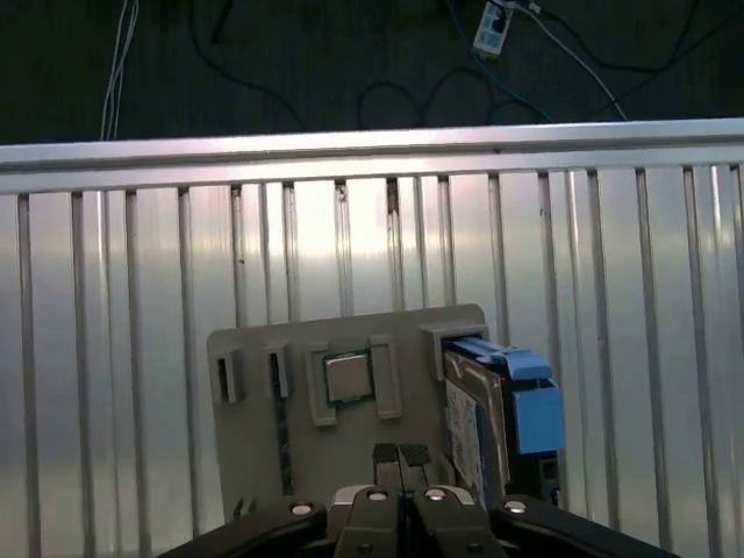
If the processor chip at pixel (348, 379) and the disk traded places, would the processor chip at pixel (348, 379) end up to the left or right of the disk?

right

Looking from the camera, where would a wedge on the disk stop it from drifting sideways into the processor chip at pixel (348, 379), left or right?

left

If the disk were picked up and set down right beside the processor chip at pixel (348, 379), would it have moved mostly toward the camera or away from the camera?

away from the camera

By the rule that equal-sized things look smaller with distance, which of two equal-sized objects at these positions would seem smallest, the disk or the processor chip at pixel (348, 379)?

the processor chip

